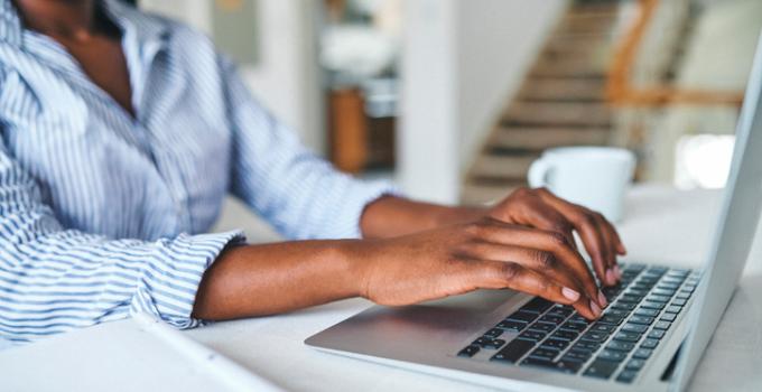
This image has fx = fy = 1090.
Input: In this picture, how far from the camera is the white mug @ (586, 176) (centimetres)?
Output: 117.3 cm
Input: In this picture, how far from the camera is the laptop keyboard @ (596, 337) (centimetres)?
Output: 75.9 cm
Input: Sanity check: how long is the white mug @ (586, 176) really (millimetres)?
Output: 109 mm
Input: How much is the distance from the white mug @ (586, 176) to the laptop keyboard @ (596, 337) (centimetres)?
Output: 43.7 cm
